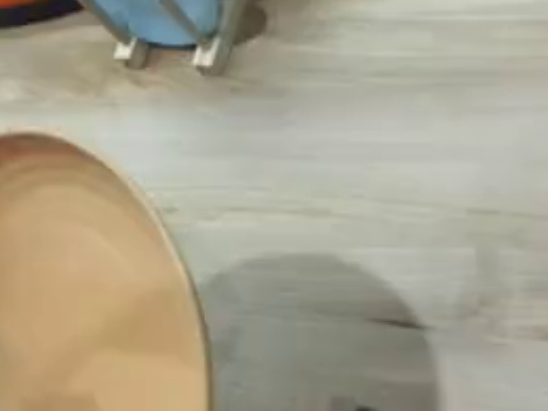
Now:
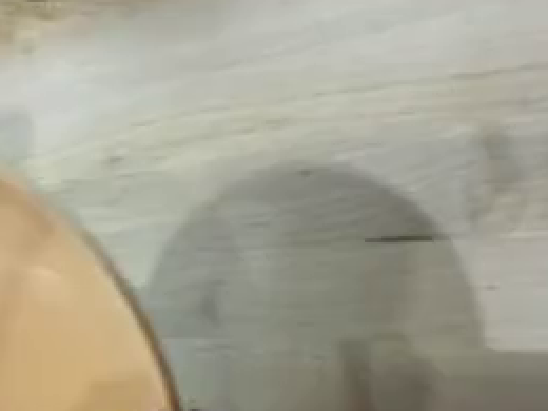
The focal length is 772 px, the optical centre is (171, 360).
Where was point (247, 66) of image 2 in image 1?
[302, 162]
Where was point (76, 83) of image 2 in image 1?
[150, 141]
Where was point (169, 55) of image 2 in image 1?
[237, 138]
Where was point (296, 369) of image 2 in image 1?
out of view
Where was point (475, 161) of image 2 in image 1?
[470, 276]
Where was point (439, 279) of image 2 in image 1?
[424, 361]
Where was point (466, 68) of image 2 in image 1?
[477, 204]
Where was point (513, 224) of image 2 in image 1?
[490, 330]
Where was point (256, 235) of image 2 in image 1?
[278, 296]
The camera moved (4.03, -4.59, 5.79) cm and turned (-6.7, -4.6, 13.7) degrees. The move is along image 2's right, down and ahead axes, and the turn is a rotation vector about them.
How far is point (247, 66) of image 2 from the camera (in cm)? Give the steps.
Match in image 1: (302, 162)
Lens distortion: small
Corrected for the turn = (302, 162) rotated by (6.7, 4.6, -13.7) degrees = (308, 24)
Parallax in x = 308 - 247 = 61 px
Pixels from centre = 308 - 171 = 137 px
Depth = (focal length * move right - pixels from centre * move ahead) / parallax = (772 * 4.03 - 137 * 5.79) / 61 = (3111.16 - 793.23) / 61 = 2317.93 / 61 = 38.0 cm
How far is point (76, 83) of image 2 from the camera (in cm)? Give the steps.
Match in image 1: (150, 141)
Lens distortion: small
Corrected for the turn = (150, 141) rotated by (6.7, 4.6, -13.7) degrees = (148, 45)
Parallax in x = 148 - 76 = 72 px
Pixels from centre = 148 - 171 = -23 px
Depth = (focal length * move right - pixels from centre * move ahead) / parallax = (772 * 4.03 - (-23) * 5.79) / 72 = (3111.16 - (-133.17)) / 72 = 3244.33 / 72 = 45.1 cm
